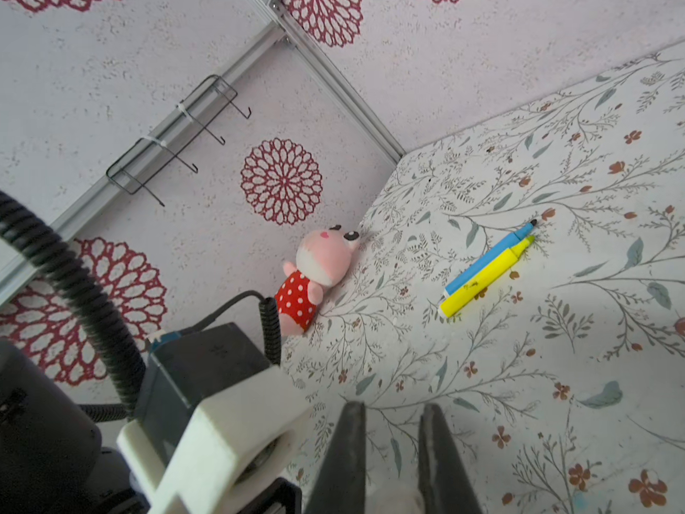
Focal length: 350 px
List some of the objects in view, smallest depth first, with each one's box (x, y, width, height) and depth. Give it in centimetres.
yellow marker: [440, 236, 94, 81]; 35.6 cm
black metal hook rack: [105, 74, 147, 133]; 56.3 cm
pink plush toy: [276, 225, 83, 111]; 58.6 cm

